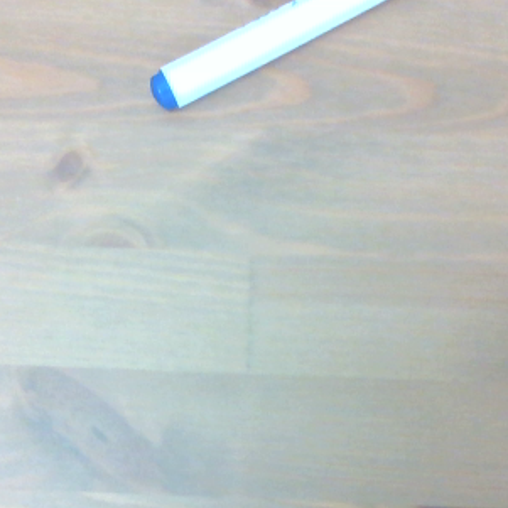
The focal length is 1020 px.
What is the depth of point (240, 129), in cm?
39.2
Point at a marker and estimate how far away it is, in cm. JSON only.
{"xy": [286, 34], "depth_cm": 38.5}
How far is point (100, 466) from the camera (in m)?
0.384
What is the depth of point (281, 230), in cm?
39.1
